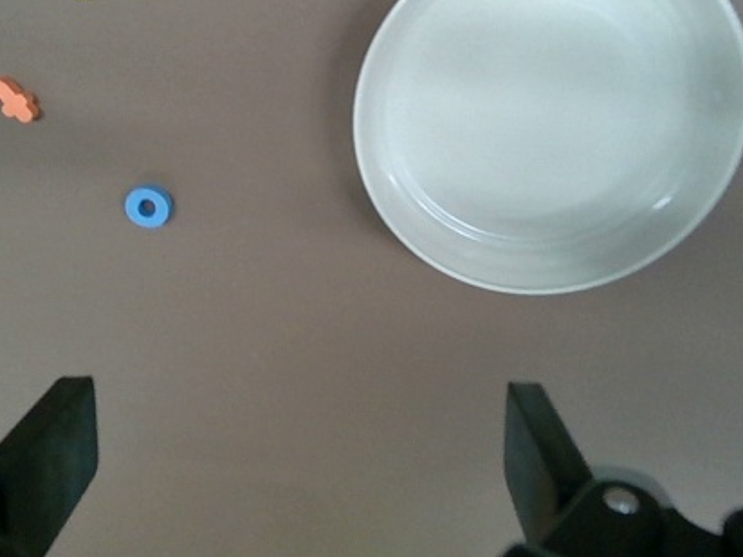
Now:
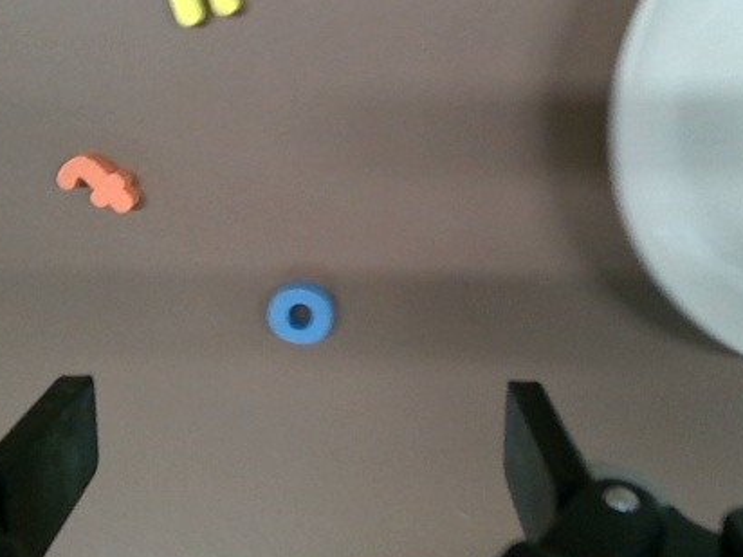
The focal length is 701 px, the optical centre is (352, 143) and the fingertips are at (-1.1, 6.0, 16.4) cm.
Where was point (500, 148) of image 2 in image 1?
[293, 107]
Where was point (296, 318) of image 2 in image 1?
[144, 209]
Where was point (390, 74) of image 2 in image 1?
[221, 48]
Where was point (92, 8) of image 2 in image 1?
out of view
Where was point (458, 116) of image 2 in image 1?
[267, 82]
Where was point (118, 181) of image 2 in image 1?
[22, 99]
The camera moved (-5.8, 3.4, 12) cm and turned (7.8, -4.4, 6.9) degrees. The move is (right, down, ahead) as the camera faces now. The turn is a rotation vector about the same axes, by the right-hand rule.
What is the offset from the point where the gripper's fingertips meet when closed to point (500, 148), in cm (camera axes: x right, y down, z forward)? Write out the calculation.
Match in image 1: (293, 107)
Lens distortion: small
Without the rotation = (293, 107) rotated by (-7.8, 4.4, -6.9) degrees = (349, 206)
Parallax in x = 349 - 500 = -151 px
Pixels from centre = 349 - 352 = -3 px
Depth = (focal length * move right - pixels from centre * move ahead) / parallax = (701 * (-5.8) - (-3) * 12) / (-151) = (-4065.8 - (-36)) / (-151) = -4029.8 / (-151) = 26.7 cm
Right of the camera = (x - centre x) * depth / focal length = (500 - 352) * 26.7 / 701 = 5.6 cm
Down from the camera = (y - centre y) * depth / focal length = (148 - 143) * 26.7 / 701 = 0.2 cm
Offset = (right, down, depth) - fingertips = (5.6, 0.2, 26.7) - (-1.1, 6.0, 16.4) = (6.7, -5.8, 10.3) cm
Between the fingers? no
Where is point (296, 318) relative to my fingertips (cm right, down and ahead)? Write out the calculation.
Match in image 1: (144, 209)
Lens distortion: small
Without the rotation = (144, 209) rotated by (-7.8, 4.4, -6.9) degrees = (212, 326)
Parallax in x = 212 - 296 = -84 px
Pixels from centre = 212 - 352 = -140 px
Depth = (focal length * move right - pixels from centre * move ahead) / parallax = (701 * (-5.8) - (-140) * 12) / (-84) = (-4065.8 - (-1680)) / (-84) = -2385.8 / (-84) = 28.4 cm
Right of the camera = (x - centre x) * depth / focal length = (296 - 352) * 28.4 / 701 = -2.3 cm
Down from the camera = (y - centre y) * depth / focal length = (318 - 143) * 28.4 / 701 = 7.1 cm
Offset = (right, down, depth) - fingertips = (-2.3, 7.1, 28.4) - (-1.1, 6.0, 16.4) = (-1.2, 1.1, 12.0) cm
Between the fingers? no
